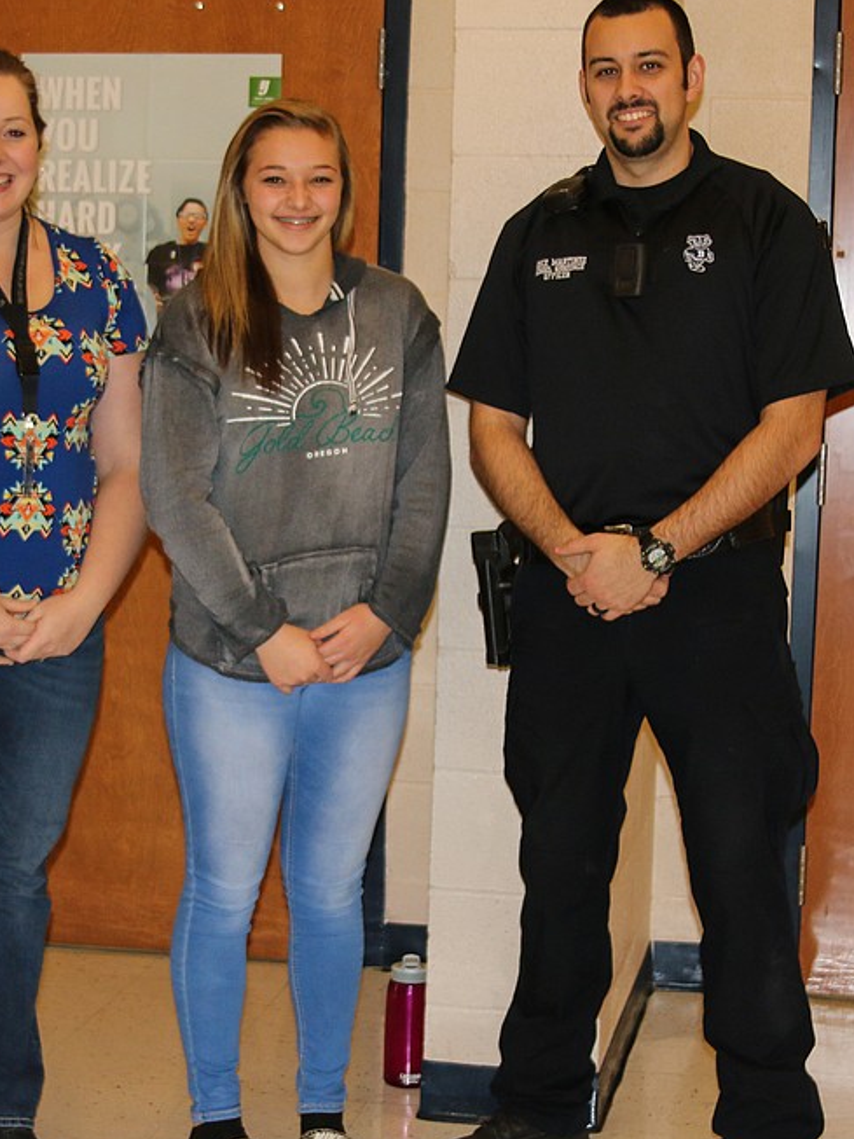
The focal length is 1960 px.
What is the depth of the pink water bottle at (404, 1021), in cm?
342.6
